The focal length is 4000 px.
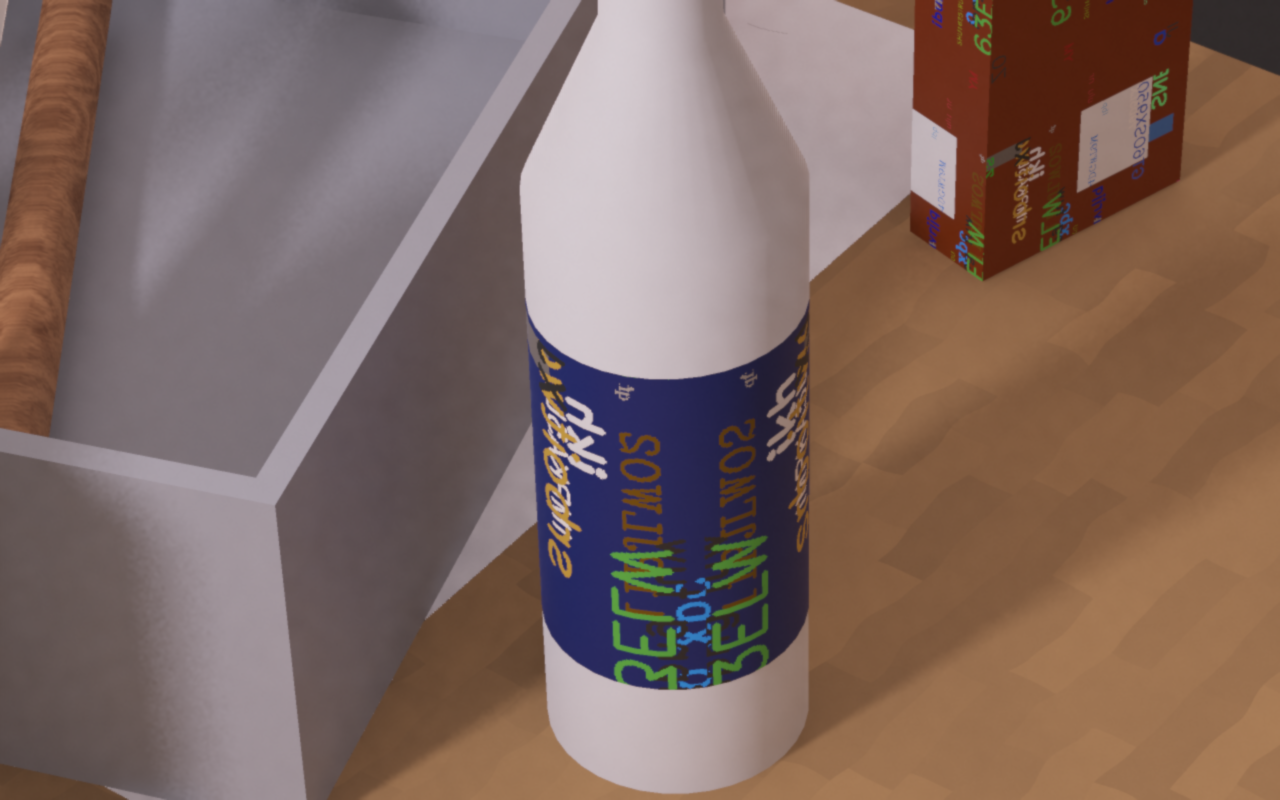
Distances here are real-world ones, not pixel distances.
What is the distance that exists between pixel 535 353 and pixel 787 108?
35.4 centimetres

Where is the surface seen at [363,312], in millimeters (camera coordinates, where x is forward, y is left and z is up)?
(1116, 77, 24)

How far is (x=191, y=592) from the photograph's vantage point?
1.082 meters

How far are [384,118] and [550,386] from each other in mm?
351

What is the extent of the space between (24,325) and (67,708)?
0.180m

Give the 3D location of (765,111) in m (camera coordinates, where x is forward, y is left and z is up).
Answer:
(1.027, -0.032, 0.074)

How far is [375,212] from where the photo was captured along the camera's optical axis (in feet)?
4.436

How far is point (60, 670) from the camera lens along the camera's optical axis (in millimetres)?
1118

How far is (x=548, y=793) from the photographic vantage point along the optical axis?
1136 millimetres

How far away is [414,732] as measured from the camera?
1.157m

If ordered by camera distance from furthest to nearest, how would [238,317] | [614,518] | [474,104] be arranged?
[474,104]
[238,317]
[614,518]

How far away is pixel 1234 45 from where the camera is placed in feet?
8.752

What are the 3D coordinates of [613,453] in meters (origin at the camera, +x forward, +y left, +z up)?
(1.061, 0.007, -0.014)

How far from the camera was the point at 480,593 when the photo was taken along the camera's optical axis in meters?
1.204

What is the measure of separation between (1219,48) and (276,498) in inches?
67.01

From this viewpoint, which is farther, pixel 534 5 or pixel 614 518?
pixel 534 5

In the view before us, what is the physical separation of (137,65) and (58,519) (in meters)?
0.377

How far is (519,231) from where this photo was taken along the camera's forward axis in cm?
121.8

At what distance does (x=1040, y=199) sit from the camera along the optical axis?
131.5 cm

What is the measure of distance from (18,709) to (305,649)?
0.095 m

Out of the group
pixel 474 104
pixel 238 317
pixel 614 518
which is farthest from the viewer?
pixel 474 104

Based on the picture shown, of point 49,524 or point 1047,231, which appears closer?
point 49,524
